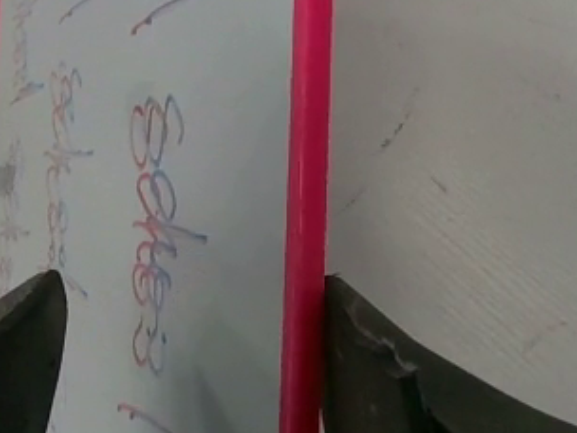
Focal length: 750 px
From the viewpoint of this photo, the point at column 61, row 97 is 240 mm away.
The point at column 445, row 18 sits 358 mm from the camera.
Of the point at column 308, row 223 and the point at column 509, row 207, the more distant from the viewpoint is the point at column 509, row 207.
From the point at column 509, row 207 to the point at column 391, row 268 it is 60 mm.
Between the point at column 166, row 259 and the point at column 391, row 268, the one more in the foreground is the point at column 166, row 259.
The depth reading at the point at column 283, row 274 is 134 mm.
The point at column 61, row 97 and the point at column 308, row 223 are 139 mm apart.
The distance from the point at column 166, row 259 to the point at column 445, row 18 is 238 mm.
